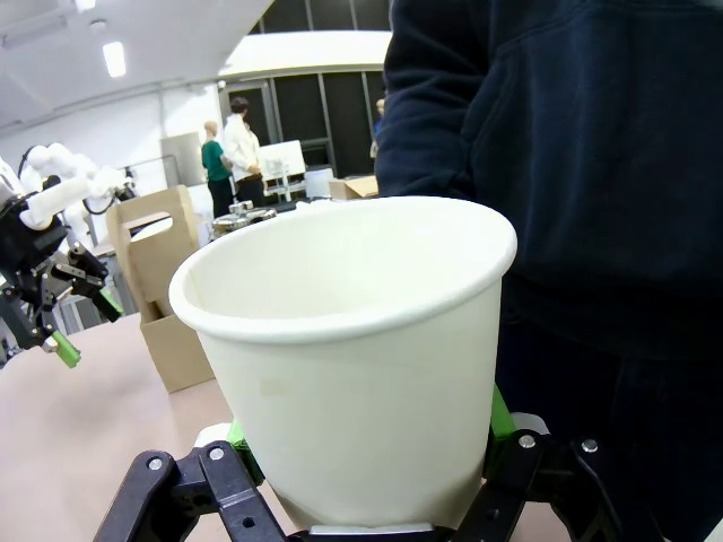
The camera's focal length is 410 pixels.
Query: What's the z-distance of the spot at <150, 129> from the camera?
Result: 535.2 cm
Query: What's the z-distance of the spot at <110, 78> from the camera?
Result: 405.8 cm
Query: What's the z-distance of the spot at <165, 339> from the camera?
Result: 42.7 cm
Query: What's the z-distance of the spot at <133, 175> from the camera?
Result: 534.2 cm
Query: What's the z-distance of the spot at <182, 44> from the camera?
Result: 373.2 cm
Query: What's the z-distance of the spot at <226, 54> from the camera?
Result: 454.2 cm
